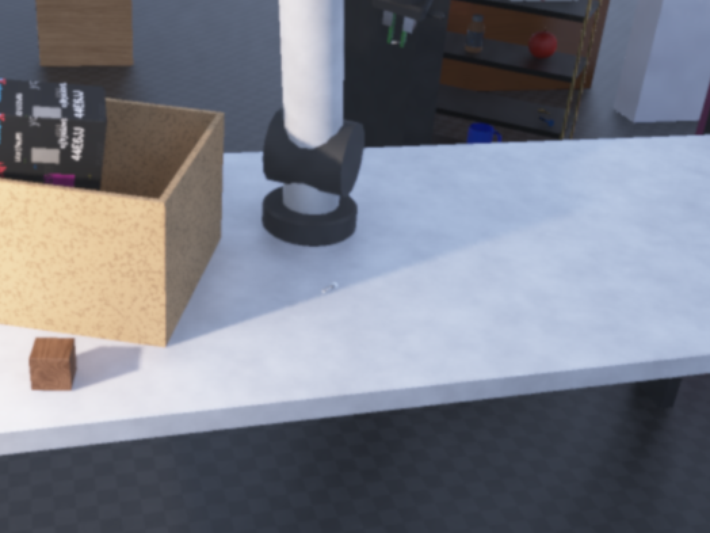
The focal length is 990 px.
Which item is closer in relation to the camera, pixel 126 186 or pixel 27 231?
pixel 27 231

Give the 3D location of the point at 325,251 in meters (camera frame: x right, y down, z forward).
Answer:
(-0.037, -0.019, 1.261)

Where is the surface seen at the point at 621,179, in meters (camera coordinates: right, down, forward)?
(0.416, -0.135, 1.554)

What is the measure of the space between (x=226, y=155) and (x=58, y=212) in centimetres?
54.7

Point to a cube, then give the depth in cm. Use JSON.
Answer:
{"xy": [52, 364], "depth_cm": 94.2}

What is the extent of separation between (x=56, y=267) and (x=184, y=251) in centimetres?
13.9

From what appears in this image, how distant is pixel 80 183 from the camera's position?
106.0 centimetres

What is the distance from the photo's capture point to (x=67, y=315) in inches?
40.74

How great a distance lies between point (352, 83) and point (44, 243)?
1.486 m

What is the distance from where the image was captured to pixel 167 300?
102.2cm

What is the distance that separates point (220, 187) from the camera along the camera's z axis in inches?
47.96

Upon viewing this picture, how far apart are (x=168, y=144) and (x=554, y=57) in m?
1.861

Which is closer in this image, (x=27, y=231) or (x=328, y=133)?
(x=27, y=231)

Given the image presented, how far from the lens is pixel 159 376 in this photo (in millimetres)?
996

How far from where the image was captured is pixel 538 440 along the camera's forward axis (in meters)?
2.109

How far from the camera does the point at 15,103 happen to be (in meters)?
0.991

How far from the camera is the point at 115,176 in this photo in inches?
48.62
